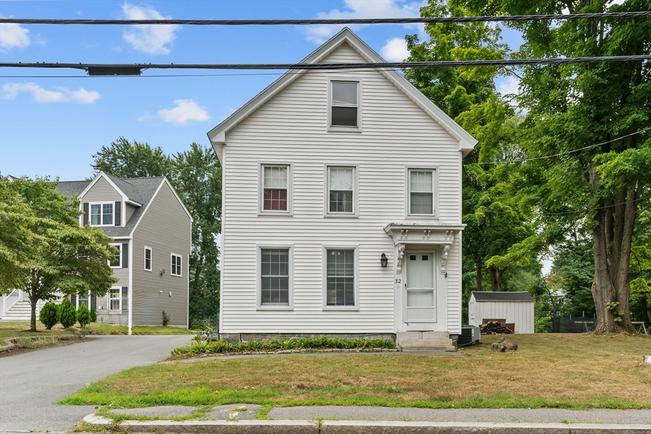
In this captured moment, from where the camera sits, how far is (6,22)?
8477mm

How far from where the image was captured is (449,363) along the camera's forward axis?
13375 millimetres

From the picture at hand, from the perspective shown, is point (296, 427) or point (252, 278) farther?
point (252, 278)

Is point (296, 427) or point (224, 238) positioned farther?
point (224, 238)

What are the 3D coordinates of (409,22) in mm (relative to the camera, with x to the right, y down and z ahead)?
(1201, -2774, 8602)

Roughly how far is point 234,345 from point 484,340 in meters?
9.36

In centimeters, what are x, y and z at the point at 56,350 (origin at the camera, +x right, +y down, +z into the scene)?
(-853, 423, 1911)

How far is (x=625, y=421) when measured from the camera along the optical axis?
782 cm

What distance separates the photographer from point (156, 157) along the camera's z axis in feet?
184

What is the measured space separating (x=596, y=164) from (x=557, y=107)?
2.78 meters

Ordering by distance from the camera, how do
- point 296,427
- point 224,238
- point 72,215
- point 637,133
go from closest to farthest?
point 296,427
point 224,238
point 637,133
point 72,215

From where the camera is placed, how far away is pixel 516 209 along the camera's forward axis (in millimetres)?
29828

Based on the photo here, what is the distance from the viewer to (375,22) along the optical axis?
8.46 metres

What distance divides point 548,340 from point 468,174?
12100 mm

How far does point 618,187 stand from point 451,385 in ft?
40.6

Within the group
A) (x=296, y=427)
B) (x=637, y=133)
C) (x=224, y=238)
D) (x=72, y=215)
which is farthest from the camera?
(x=72, y=215)

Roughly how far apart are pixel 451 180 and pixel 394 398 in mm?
10036

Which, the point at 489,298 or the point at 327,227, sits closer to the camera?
the point at 327,227

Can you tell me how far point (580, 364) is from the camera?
13.7 m

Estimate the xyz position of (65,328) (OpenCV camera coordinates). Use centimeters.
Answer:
(-1133, 488, 2631)

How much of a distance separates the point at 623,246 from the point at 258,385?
56.3 ft

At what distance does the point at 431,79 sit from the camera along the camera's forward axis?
32.3 meters

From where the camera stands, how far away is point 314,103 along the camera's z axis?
17844 millimetres
